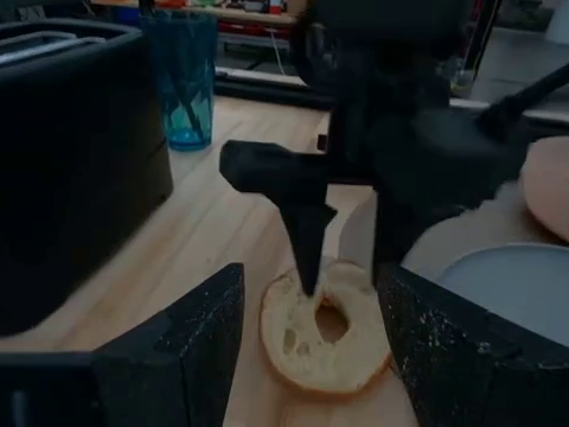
the spot at pixel column 545, row 42 to the spot at pixel column 531, row 301 depth separation:
426.7 cm
closest to lens, the spot at pixel column 334, row 151 or the spot at pixel column 231, row 58:
The spot at pixel column 334, row 151
spatial distance the spot at pixel column 545, row 42 to the spot at pixel column 334, row 151:
568.4 cm
